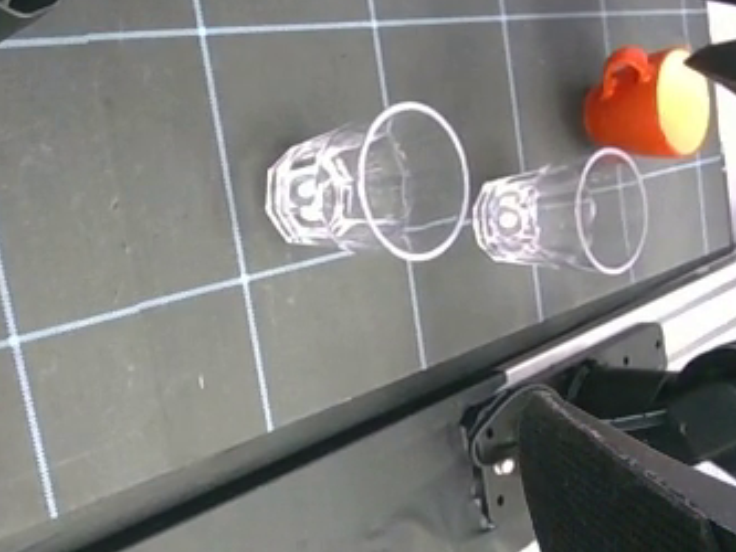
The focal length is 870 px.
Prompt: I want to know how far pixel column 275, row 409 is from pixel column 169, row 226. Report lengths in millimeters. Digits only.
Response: 99

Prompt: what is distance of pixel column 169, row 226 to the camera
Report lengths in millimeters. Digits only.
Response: 356

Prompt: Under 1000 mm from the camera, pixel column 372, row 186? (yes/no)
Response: yes

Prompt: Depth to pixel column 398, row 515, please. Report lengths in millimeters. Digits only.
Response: 442

